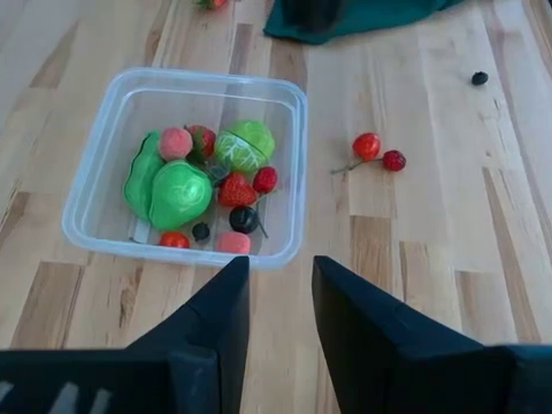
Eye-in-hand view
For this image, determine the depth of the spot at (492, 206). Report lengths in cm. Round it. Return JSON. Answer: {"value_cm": 37}
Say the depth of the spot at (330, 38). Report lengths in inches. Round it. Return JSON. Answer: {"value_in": 18}
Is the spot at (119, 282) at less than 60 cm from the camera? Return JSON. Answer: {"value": true}
